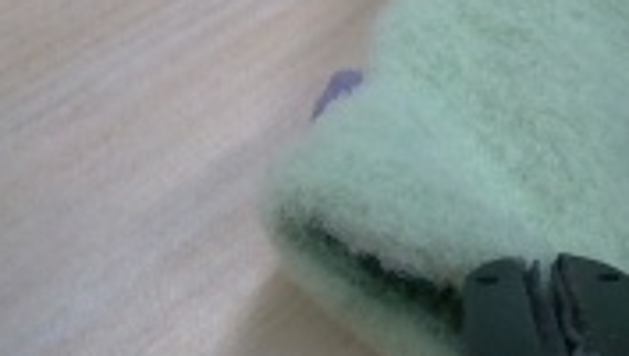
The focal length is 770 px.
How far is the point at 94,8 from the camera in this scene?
0.499 ft

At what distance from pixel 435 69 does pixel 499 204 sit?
0.028m

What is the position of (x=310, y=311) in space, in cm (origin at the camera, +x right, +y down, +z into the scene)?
(0.0, 2.2, 12.8)

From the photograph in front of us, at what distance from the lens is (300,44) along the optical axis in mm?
158

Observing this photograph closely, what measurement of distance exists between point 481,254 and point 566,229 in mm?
20

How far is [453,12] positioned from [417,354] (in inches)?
2.36

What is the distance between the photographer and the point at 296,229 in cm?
10.2

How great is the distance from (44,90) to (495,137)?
75 millimetres

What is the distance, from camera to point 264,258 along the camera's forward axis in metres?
0.132

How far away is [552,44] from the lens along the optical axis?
135 millimetres

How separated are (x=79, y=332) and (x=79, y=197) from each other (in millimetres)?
23

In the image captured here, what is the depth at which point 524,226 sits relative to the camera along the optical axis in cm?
10.3

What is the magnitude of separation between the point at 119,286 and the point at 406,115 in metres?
0.051

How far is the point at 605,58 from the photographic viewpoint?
13.7 cm

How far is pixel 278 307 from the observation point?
127 mm

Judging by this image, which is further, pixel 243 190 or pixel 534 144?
pixel 243 190

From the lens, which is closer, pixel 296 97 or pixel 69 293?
pixel 69 293

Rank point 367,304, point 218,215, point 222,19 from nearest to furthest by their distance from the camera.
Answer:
1. point 367,304
2. point 218,215
3. point 222,19

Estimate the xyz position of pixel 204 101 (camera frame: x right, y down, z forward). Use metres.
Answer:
(-0.018, -0.013, 0.146)

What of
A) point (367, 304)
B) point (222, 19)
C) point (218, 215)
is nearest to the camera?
point (367, 304)

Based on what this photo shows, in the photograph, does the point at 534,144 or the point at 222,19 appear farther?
the point at 222,19

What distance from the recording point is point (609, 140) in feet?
0.405

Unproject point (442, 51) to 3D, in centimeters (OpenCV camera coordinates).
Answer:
(2.1, -2.0, 12.5)
